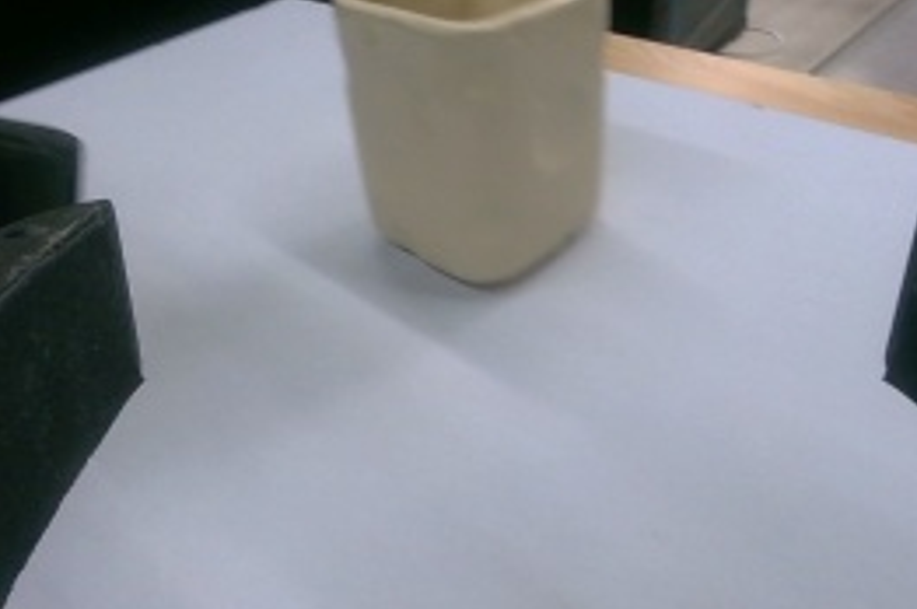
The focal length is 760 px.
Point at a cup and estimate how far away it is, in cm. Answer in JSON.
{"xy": [477, 103], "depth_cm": 25.0}
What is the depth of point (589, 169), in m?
0.303
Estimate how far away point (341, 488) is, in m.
0.232
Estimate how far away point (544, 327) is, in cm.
28.3
